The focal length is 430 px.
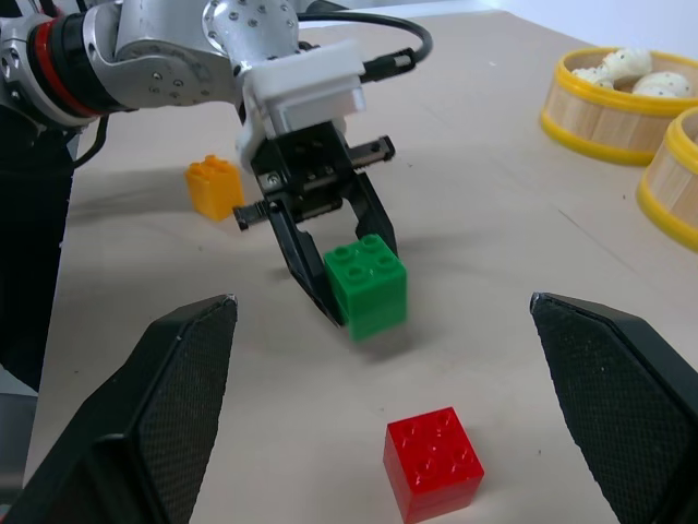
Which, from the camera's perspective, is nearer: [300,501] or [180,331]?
[180,331]

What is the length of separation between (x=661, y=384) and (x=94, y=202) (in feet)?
1.236

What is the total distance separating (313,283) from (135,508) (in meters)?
0.153

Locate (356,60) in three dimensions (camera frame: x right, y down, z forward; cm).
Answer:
(0.5, -8.2, 17.4)

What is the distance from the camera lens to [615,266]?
296 millimetres

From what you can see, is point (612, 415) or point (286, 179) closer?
point (612, 415)

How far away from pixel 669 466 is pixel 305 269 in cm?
16.6

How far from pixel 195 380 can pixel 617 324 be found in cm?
7.4

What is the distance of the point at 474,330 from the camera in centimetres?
24.8

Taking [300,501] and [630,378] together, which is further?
[300,501]

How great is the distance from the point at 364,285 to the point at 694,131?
0.345 meters

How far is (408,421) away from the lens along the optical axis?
7.01 inches

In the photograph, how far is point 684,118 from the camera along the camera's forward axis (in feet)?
1.116

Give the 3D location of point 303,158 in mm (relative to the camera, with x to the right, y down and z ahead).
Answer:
(-21, -54, 224)

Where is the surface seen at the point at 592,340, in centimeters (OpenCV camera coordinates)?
(4.5, 1.4, 7.7)

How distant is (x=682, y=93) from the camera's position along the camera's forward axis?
15.52 inches

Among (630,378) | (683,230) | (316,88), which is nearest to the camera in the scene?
(630,378)

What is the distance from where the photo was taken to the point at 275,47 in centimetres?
21.9

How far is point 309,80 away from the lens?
170 millimetres

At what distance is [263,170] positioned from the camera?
22.6 centimetres

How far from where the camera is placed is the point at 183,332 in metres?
0.074

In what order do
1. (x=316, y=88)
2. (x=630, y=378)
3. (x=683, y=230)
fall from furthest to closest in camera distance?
(x=683, y=230) → (x=316, y=88) → (x=630, y=378)

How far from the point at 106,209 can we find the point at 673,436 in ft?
1.199
